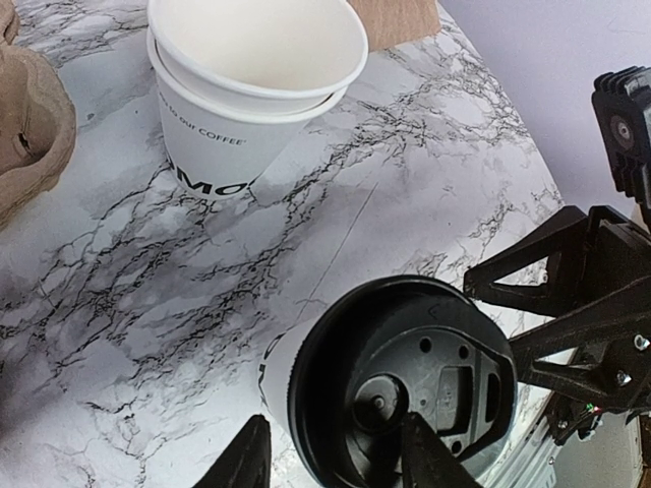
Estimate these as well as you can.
the takeout coffee seen at [448, 336] depth (from camera):
11 cm.
estimated 3D distance, the spot at [601, 318] to the spot at [270, 120]:
14 cm.
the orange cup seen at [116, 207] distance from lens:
No orange cup in this image.
